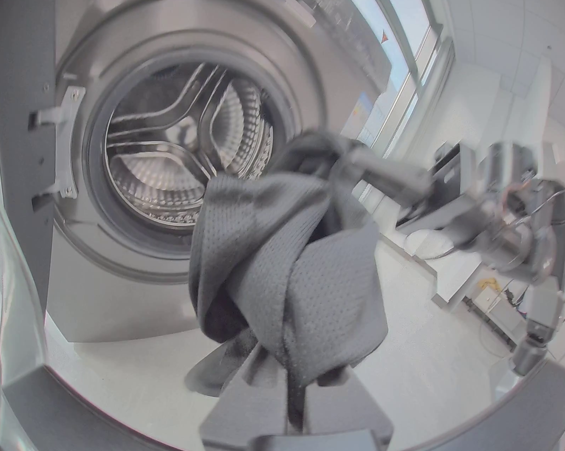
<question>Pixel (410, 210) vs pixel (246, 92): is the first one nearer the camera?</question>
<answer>Yes</answer>
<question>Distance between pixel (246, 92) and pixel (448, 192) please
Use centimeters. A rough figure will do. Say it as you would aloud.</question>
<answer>Fifty-four centimetres</answer>
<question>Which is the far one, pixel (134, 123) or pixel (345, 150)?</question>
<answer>Pixel (134, 123)</answer>
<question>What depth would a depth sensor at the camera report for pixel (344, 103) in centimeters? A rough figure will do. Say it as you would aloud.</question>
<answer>Twenty-nine centimetres</answer>
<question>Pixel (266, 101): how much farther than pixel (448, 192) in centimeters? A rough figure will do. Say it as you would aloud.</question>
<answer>Fifteen centimetres</answer>
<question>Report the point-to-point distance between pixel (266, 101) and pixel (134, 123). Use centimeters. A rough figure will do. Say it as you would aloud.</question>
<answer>Thirty-five centimetres</answer>
